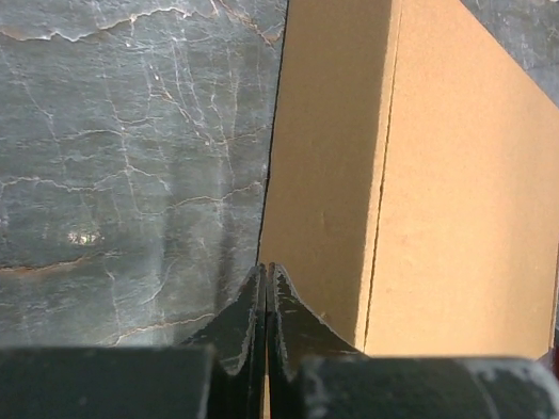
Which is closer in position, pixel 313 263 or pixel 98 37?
pixel 98 37

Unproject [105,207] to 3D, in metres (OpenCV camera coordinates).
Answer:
(-0.063, -0.001, 0.148)

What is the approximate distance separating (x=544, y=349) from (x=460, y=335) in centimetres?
15.8

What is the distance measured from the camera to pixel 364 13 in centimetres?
16.7

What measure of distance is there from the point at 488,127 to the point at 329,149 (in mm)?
103

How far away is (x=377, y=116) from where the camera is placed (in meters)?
0.155

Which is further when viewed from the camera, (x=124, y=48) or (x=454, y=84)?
(x=454, y=84)

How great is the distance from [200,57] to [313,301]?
0.361 ft

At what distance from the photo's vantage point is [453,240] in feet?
0.655

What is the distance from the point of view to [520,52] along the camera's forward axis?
1.380ft

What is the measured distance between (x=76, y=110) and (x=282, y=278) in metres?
0.090

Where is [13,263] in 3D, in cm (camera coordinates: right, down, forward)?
(-8.4, 1.7, 12.9)

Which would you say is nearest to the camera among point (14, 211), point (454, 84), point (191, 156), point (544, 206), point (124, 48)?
point (14, 211)

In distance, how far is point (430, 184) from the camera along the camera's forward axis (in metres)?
0.182

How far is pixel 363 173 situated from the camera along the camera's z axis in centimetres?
15.7

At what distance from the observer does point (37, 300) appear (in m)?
0.134

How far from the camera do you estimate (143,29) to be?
0.513ft

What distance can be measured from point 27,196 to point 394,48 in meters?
0.138

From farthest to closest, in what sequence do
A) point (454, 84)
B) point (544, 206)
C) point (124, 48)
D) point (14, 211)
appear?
point (544, 206), point (454, 84), point (124, 48), point (14, 211)

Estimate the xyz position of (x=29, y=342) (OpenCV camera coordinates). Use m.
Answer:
(-0.082, 0.043, 0.132)

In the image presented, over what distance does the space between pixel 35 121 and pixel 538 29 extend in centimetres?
50.7

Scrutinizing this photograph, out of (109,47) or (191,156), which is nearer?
(109,47)

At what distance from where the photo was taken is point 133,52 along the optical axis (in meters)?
0.154
